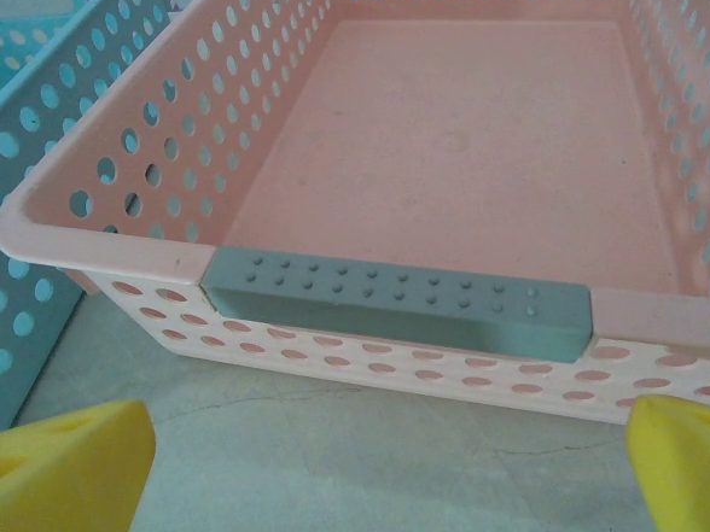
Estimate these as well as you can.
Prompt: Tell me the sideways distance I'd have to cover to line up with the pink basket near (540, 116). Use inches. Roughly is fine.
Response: Right 3 inches.

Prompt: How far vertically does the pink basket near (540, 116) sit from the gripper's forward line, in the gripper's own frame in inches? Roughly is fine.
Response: Up 1 inch.

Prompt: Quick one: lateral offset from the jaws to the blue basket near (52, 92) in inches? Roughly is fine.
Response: Left 5 inches.

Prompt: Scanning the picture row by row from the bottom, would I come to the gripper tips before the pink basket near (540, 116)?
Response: Yes.

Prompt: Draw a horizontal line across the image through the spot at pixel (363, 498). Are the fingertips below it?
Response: No.

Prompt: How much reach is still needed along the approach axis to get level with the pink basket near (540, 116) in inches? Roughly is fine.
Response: 7 inches.

